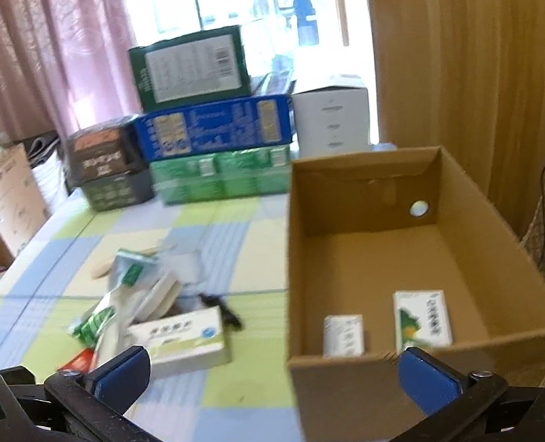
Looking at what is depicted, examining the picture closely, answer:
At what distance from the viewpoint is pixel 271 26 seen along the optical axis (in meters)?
1.898

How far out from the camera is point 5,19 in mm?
1340

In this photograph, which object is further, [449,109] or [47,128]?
[47,128]

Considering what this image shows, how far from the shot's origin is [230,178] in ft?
2.208

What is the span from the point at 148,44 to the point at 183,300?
41.6 centimetres

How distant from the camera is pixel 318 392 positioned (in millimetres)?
245

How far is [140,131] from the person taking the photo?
647 mm

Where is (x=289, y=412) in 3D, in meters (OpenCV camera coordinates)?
(0.017, 0.180, 0.329)

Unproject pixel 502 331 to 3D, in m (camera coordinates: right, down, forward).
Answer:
(0.231, 0.105, 0.321)

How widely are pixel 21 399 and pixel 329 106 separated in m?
0.607

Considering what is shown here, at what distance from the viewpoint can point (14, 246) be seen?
3.899ft

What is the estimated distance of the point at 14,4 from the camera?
1288 millimetres

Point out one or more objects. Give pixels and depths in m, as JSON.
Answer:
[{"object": "small white box", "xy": [344, 334], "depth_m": 0.366}, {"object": "open cardboard box", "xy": [504, 232], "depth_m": 0.310}, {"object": "black clip", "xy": [222, 308], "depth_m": 0.443}]

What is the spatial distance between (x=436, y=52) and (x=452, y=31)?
0.202ft

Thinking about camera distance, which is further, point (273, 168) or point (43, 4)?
point (43, 4)

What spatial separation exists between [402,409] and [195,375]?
22.5 cm

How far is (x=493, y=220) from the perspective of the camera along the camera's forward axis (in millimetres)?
334

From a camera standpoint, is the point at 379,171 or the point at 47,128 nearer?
the point at 379,171
